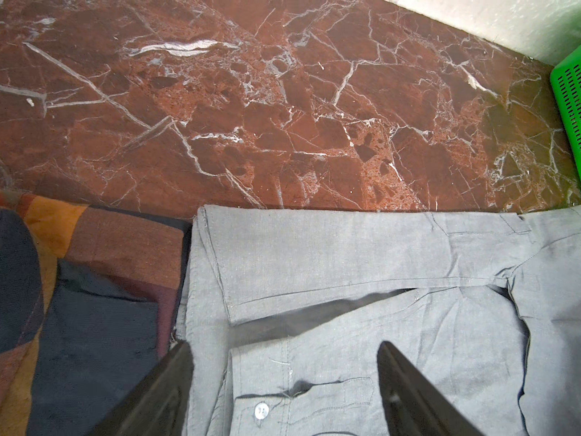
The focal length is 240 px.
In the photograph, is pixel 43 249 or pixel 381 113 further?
pixel 381 113

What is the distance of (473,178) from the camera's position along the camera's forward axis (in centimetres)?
37.2

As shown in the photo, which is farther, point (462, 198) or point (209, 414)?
point (462, 198)

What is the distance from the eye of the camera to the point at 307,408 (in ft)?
0.743

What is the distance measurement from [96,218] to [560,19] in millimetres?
781

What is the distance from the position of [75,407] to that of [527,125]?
680 mm

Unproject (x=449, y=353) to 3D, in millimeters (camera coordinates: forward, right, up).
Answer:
(287, 182, -146)

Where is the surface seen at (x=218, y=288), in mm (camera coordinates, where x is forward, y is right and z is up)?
(234, -70, -63)

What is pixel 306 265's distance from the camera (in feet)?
0.872

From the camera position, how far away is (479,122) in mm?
402

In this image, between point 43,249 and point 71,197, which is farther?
point 71,197

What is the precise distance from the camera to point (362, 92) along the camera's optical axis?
347 mm

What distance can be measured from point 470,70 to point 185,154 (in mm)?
484

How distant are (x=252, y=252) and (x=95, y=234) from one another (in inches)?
5.26

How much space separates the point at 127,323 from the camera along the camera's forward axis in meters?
0.184

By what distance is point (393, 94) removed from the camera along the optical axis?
1.189 feet

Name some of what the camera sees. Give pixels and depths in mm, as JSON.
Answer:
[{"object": "grey shirt", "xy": [390, 264], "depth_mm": 292}, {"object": "white button", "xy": [261, 411], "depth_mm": 206}]

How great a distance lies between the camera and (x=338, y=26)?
362 mm
